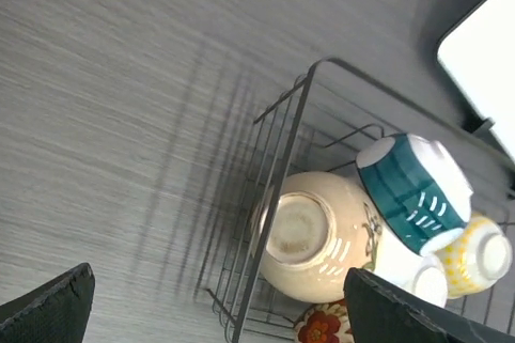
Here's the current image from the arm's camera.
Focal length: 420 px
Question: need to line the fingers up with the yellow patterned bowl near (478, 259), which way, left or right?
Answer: right

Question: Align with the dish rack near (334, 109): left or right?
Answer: right

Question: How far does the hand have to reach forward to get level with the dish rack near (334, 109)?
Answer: 12.3 inches

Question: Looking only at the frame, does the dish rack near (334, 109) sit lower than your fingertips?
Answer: no

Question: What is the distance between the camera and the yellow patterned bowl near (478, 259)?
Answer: 19.0 inches

